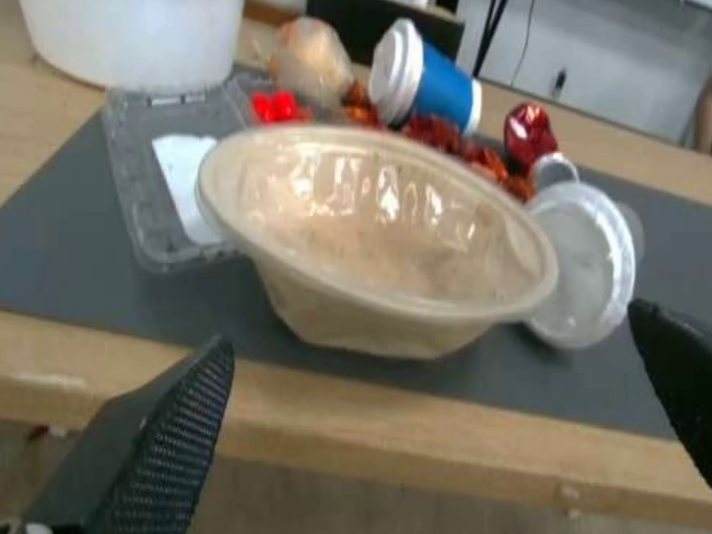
Which sits closer to the camera, the point at x=47, y=148 or the point at x=449, y=357, in this frame?
=> point at x=449, y=357
camera to the point at x=432, y=72 longer than camera to the point at x=347, y=393?
=> yes
Is it more than 22 inches from the camera to the point at x=4, y=217?
=> no
Check which of the point at x=332, y=277 and the point at x=509, y=413 is farther from the camera.
=> point at x=509, y=413
How far apart are the point at x=332, y=277 and the point at x=509, y=413 in real space, point to point? Measure in inches.
=> 5
